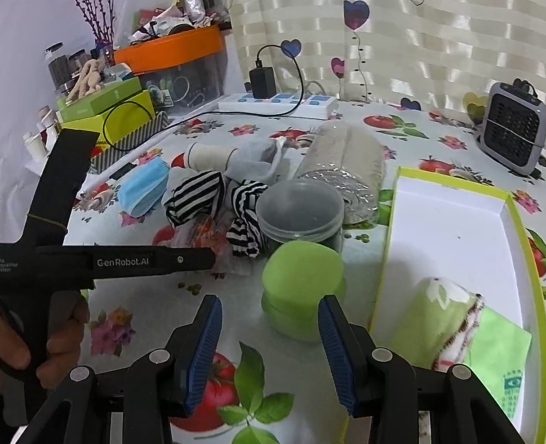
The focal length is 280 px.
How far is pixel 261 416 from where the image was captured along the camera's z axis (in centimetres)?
15.2

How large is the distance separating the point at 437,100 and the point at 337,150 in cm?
39.5

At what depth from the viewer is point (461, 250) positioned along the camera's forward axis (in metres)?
0.23

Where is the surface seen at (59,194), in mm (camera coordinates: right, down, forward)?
(-127, -18, 129)

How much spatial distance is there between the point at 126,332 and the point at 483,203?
0.41 m

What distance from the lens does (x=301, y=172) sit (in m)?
0.26

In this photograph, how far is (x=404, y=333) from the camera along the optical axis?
155 millimetres

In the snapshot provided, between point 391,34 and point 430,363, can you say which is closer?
point 430,363

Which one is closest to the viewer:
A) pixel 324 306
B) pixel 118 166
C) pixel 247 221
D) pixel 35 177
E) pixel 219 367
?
pixel 324 306

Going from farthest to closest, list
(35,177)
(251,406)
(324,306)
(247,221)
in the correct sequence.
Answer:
(35,177)
(247,221)
(251,406)
(324,306)

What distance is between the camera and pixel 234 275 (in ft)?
0.81

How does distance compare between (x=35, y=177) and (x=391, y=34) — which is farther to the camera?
(x=35, y=177)

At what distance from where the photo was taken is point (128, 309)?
0.23 m

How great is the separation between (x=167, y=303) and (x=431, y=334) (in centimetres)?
21.4

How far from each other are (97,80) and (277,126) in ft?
2.18

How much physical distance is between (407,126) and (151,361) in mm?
535

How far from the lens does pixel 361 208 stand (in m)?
0.25

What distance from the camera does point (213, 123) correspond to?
1.802ft

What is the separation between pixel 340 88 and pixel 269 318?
562 millimetres

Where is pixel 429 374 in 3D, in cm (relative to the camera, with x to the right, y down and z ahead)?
(5.0, 4.8, 6.8)

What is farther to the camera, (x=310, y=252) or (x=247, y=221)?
(x=247, y=221)

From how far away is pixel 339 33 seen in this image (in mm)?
470

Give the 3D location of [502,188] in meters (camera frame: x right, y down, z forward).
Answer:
(0.333, -0.053, 0.297)
